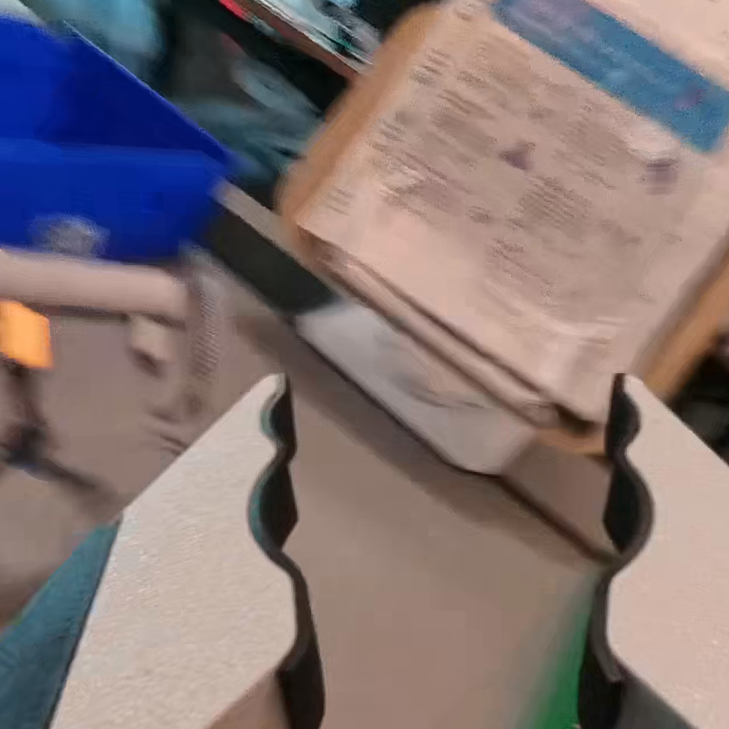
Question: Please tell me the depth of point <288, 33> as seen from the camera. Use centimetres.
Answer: 187.4 cm

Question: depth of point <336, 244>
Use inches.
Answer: 20.2 in

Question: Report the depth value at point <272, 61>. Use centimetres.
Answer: 202.0 cm

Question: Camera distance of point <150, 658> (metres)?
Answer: 0.071 m

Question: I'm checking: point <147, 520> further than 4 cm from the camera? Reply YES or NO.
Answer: YES

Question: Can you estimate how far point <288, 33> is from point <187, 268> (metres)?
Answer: 1.497 m

